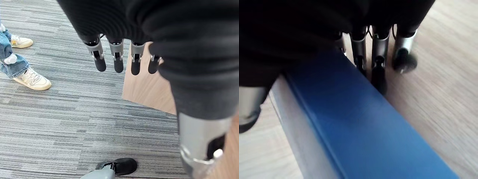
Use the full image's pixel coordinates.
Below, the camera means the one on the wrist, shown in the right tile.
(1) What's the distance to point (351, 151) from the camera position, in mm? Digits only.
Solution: 67
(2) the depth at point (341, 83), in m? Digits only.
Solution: 0.091
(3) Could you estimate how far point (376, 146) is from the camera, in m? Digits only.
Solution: 0.076
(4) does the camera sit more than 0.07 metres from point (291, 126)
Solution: yes
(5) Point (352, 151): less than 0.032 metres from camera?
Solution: no
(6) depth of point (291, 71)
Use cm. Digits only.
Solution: 8.8
